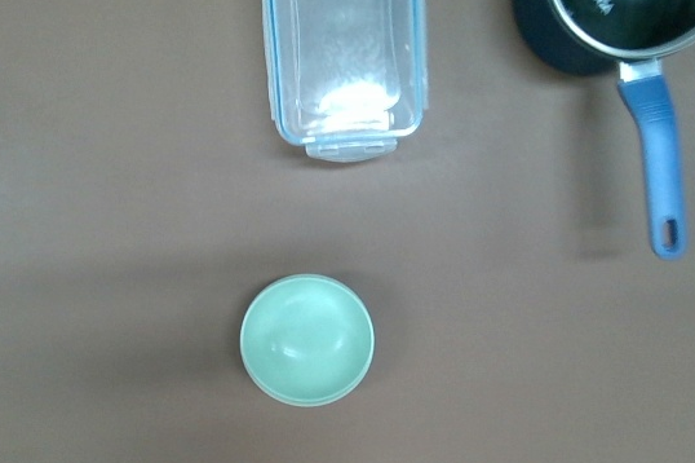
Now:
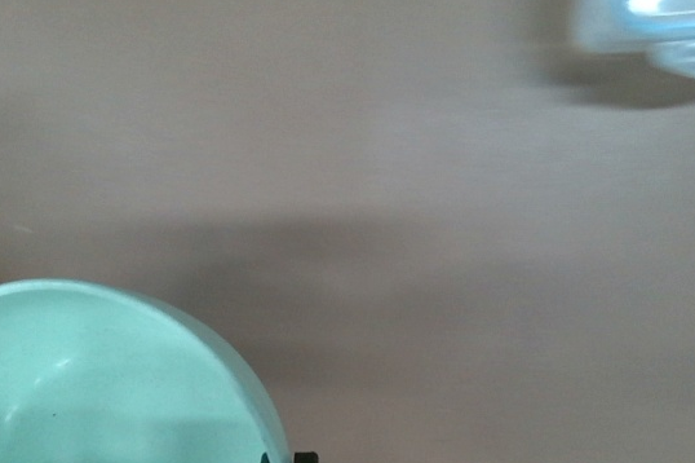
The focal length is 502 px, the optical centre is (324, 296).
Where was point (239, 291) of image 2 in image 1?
[113, 290]
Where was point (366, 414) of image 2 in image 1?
[202, 359]
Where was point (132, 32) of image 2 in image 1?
[27, 132]
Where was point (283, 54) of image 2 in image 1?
[127, 144]
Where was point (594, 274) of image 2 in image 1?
[319, 260]
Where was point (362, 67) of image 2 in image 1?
[175, 151]
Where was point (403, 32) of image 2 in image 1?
[197, 131]
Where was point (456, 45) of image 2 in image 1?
[227, 138]
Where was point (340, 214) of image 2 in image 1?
[172, 236]
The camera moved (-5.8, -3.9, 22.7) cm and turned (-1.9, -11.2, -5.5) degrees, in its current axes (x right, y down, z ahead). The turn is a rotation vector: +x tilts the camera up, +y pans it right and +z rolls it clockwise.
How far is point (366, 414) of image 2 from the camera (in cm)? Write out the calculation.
Same point in image 1: (202, 359)
Lens distortion: small
With the camera's turn undone = (202, 359) rotated by (1.9, 11.2, 5.5) degrees = (298, 334)
Parallax in y = 334 - 414 = -80 px
Pixels from centre = 334 - 296 = 38 px
Depth = (focal length * move down - pixels from centre * move ahead) / parallax = (502 * (-3.9) - 38 * 22.7) / (-80) = (-1957.8 - 862.6) / (-80) = -2820.4 / (-80) = 35.3 cm
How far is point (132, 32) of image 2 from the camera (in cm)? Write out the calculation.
Same point in image 1: (27, 132)
Lens distortion: small
With the camera's turn undone = (27, 132) rotated by (1.9, 11.2, 5.5) degrees = (160, 107)
Parallax in y = 107 - 32 = 75 px
Pixels from centre = 107 - 296 = -189 px
Depth = (focal length * move down - pixels from centre * move ahead) / parallax = (502 * (-3.9) - (-189) * 22.7) / 75 = (-1957.8 - (-4290.3)) / 75 = 2332.5 / 75 = 31.1 cm
